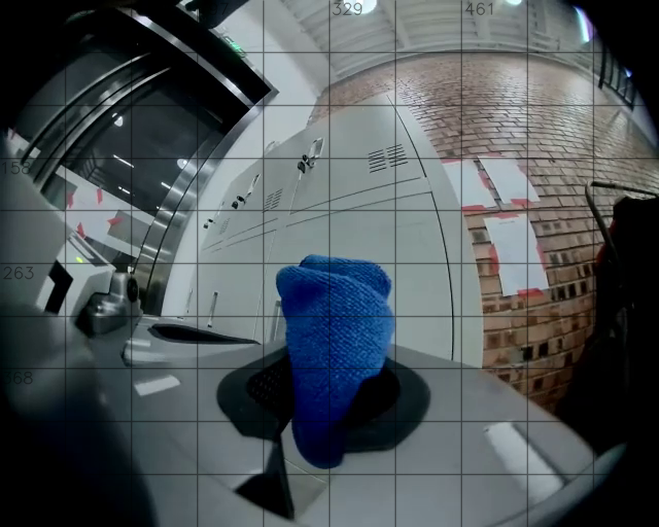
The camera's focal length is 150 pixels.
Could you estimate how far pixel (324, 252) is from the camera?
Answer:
From the lens, pixel (324, 252) is about 23.3 cm away.
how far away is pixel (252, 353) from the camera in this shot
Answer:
Pixel (252, 353) has a depth from the camera of 7.5 cm.
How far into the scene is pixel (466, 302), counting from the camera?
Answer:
The distance between the lens and pixel (466, 302) is 12.1 cm.
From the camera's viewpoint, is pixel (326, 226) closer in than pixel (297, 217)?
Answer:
Yes.
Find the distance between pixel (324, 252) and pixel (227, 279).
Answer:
The distance separating pixel (324, 252) and pixel (227, 279) is roughly 30.9 cm.
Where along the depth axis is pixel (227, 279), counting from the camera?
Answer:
From the lens, pixel (227, 279) is about 37.3 cm away.
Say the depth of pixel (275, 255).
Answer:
Pixel (275, 255) is at a depth of 29.4 cm.
